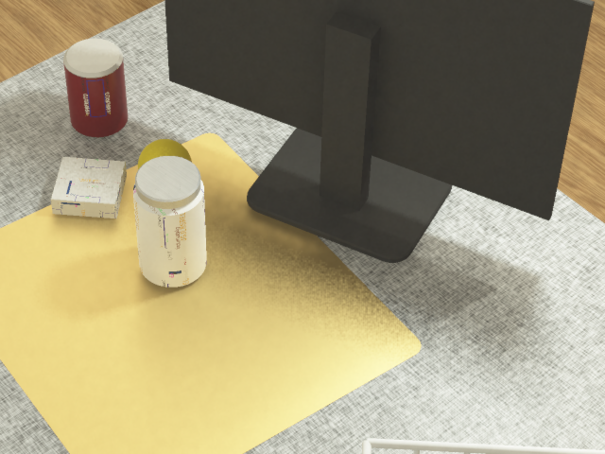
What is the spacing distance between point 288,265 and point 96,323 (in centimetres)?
23.8

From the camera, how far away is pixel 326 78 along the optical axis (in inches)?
68.97

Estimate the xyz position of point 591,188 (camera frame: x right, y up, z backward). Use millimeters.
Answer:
(560, 74, -2977)

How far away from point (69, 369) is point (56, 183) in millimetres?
269

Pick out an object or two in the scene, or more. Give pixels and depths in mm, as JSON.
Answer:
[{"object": "can", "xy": [95, 88], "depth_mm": 1904}, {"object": "monitor", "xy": [391, 103], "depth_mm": 1768}]

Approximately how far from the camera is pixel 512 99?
1.68m

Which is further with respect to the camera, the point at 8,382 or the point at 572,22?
the point at 8,382

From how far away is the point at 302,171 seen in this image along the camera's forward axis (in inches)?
75.63

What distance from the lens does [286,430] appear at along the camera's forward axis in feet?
5.45

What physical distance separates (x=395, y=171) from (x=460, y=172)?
0.499 feet

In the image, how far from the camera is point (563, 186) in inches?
117.27

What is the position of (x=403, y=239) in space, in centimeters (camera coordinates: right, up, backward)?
(12.1, -1.5, -184.5)

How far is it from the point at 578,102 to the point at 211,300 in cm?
155.5

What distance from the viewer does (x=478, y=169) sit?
5.812 feet

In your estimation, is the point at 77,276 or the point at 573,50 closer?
the point at 573,50

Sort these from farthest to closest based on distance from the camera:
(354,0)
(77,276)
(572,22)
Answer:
(77,276)
(354,0)
(572,22)

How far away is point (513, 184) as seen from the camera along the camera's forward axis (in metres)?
1.76

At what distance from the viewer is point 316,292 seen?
70.76 inches
